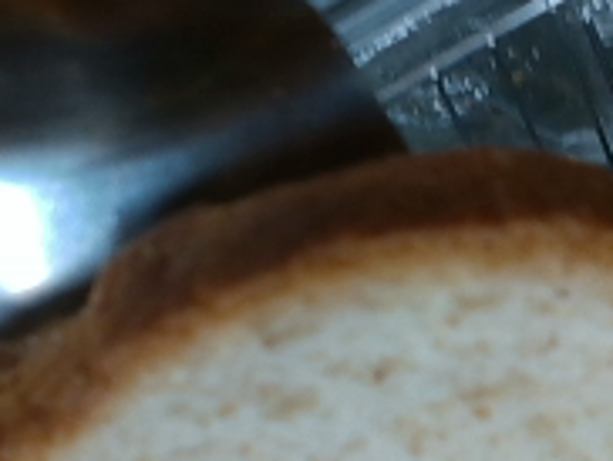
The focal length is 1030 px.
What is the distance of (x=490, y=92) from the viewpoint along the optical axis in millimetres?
361

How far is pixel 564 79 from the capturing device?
36.3 centimetres

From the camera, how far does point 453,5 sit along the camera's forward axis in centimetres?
33.6

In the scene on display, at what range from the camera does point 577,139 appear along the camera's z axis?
0.379 m

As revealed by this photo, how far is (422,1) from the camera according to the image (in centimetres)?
33.4

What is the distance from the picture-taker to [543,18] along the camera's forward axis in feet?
1.136

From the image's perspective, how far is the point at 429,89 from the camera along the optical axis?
13.98 inches

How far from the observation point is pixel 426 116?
0.361 metres
